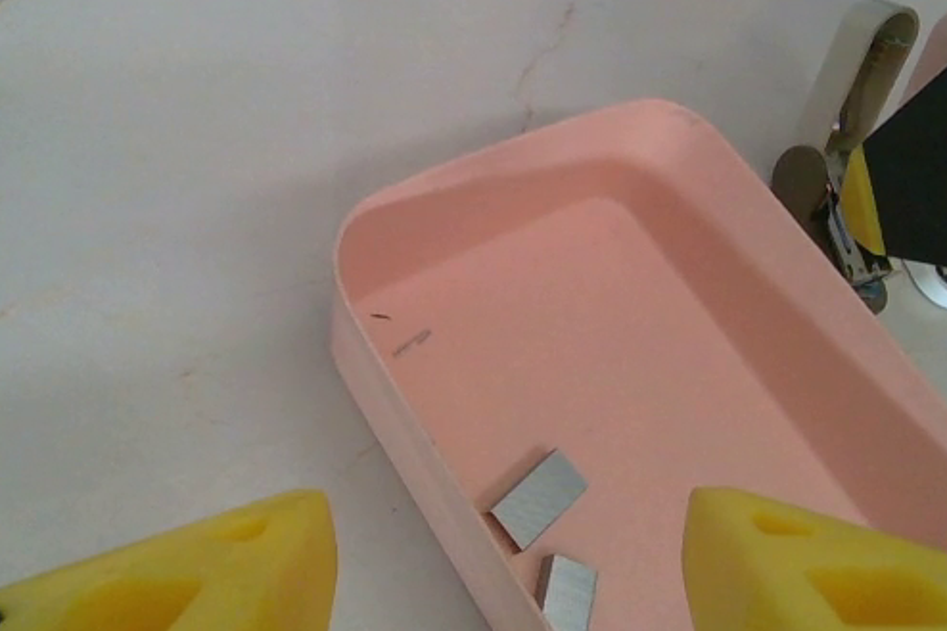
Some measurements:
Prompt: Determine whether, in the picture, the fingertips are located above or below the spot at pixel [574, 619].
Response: above

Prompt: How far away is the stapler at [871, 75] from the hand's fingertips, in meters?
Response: 0.235 meters

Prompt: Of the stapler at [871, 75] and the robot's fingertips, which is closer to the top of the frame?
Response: the stapler at [871, 75]

